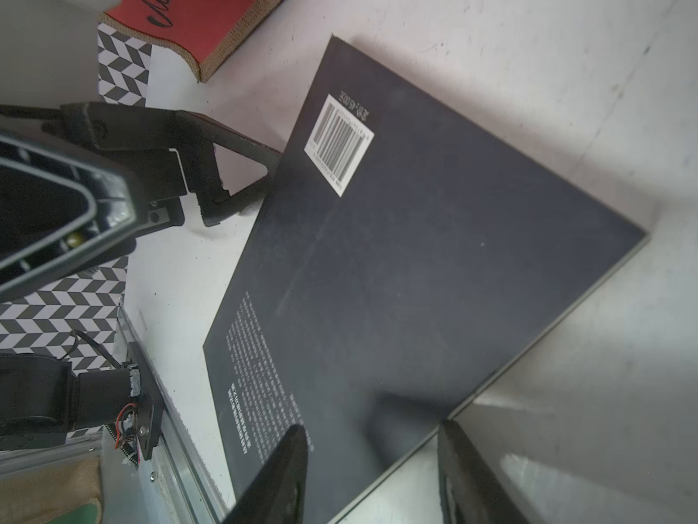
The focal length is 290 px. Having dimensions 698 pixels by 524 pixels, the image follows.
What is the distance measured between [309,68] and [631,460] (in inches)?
7.83

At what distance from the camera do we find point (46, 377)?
0.293 m

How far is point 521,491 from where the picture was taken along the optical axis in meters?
0.081

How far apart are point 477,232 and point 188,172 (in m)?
0.166

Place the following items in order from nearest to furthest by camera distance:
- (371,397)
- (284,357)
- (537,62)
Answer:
1. (537,62)
2. (371,397)
3. (284,357)

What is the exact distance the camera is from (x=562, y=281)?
7.4 centimetres

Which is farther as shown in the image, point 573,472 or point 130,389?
point 130,389

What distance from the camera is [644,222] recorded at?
6.7 centimetres

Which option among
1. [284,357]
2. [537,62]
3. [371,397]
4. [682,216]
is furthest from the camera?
[284,357]

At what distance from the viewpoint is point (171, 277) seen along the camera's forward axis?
31.7 cm

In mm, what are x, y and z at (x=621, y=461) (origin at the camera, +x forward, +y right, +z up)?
(68, 63, -44)

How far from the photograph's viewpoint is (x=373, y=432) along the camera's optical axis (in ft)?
0.360

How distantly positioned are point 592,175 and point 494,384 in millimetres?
59

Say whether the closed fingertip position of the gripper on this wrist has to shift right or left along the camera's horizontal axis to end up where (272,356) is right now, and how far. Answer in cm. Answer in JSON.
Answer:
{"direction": "left", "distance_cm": 4.1}

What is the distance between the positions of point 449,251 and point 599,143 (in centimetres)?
4.3

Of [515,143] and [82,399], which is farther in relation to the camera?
[82,399]

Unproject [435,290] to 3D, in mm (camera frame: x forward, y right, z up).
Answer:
(96, 28, -9)

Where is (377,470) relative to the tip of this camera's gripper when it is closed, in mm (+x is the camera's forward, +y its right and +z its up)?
(14, 11, -20)

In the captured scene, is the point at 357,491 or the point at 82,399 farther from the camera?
the point at 82,399

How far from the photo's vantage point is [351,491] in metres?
0.115

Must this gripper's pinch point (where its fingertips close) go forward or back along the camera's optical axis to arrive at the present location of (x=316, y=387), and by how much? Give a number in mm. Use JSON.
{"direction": "forward", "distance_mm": 39}

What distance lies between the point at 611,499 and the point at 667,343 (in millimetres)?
37

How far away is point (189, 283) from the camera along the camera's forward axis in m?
0.278

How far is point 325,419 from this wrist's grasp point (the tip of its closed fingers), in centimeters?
3.7

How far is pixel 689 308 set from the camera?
62 mm

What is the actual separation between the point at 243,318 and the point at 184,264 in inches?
5.75

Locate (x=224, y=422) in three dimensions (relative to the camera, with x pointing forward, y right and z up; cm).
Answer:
(19.4, -8.4, -10.1)
